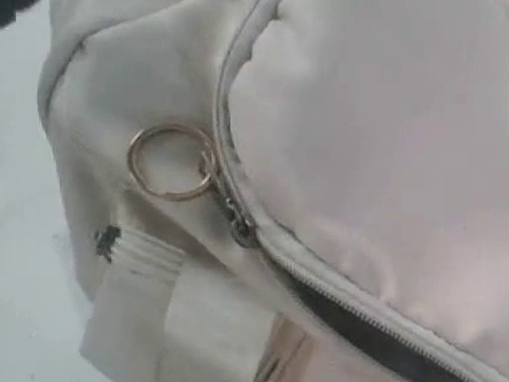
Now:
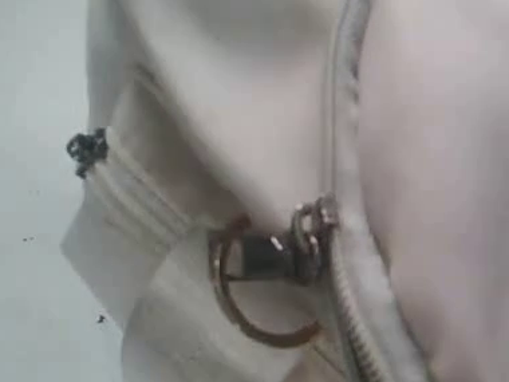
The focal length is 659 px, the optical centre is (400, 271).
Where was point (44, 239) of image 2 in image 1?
[52, 372]
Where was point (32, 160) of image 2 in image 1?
[25, 315]
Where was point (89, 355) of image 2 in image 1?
out of view
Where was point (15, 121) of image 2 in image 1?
[4, 291]
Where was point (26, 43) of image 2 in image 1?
out of view
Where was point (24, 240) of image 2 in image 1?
[36, 378]
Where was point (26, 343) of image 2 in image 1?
out of view
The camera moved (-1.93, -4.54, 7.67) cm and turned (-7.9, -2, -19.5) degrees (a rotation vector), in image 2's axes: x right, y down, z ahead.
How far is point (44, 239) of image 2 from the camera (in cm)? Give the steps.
Match in image 1: (52, 372)
Lens distortion: small
With the camera's turn undone = (52, 372) rotated by (7.9, 2, 19.5) degrees = (82, 166)
Disparity in y = 166 − 239 = -73 px
Pixels from centre = 166 − 271 = -105 px
Depth = (focal length × move down − pixels from centre × move ahead) / disparity = (659 × (-4.54) − (-105) × 7.67) / (-73) = (-2991.86 − (-805.35)) / (-73) = -2186.51 / (-73) = 30.0 cm
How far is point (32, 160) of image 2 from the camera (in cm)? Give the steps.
Match in image 1: (25, 315)
Lens distortion: too large to triangulate
Depth ≈ 30.4 cm
